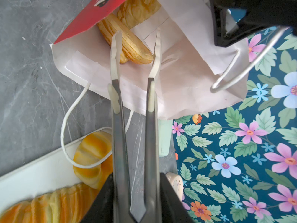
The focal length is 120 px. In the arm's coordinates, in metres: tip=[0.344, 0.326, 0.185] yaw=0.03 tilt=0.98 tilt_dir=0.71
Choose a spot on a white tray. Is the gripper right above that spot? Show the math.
White tray: at (17, 183)
Where the gripper would land: (56, 147)
Gap right in the picture ≈ -0.044 m
Gap up in the picture ≈ -0.037 m
Picture right, in the arm's axes = (cos(yaw), sin(yaw)) = (cos(0.03), sin(0.03)) = (1.000, 0.030)
Picture up, in the arm's axes = (-sin(yaw), cos(yaw)) = (-0.030, 1.000)
Move = gap right · picture right + gap up · picture up = -0.044 · (1.000, 0.030) + (-0.037) · (-0.030, 1.000) = (-0.043, -0.038) m
Goal = tip + move = (0.344, 0.326) + (-0.043, -0.038) = (0.301, 0.288) m
Distance to move = √((-0.043)² + (-0.038)²) = 0.057 m
Lined up (within 0.02 m)? 0.057 ≥ 0.02, so no
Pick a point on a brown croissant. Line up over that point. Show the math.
Brown croissant: at (130, 46)
Where the gripper would land: (56, 147)
Gap right in the picture ≈ 0.076 m
Gap up in the picture ≈ 0.158 m
Picture right, in the arm's axes = (cos(yaw), sin(yaw)) = (cos(0.03), sin(0.03)) = (1.000, 0.030)
Picture up, in the arm's axes = (-sin(yaw), cos(yaw)) = (-0.030, 1.000)
Move = gap right · picture right + gap up · picture up = 0.076 · (1.000, 0.030) + 0.158 · (-0.030, 1.000) = (0.071, 0.160) m
Goal = tip + move = (0.344, 0.326) + (0.071, 0.160) = (0.415, 0.486) m
Distance to move = √(0.071² + 0.160²) = 0.175 m
Lined up before moving (within 0.02 m)? 0.175 ≥ 0.02, so no
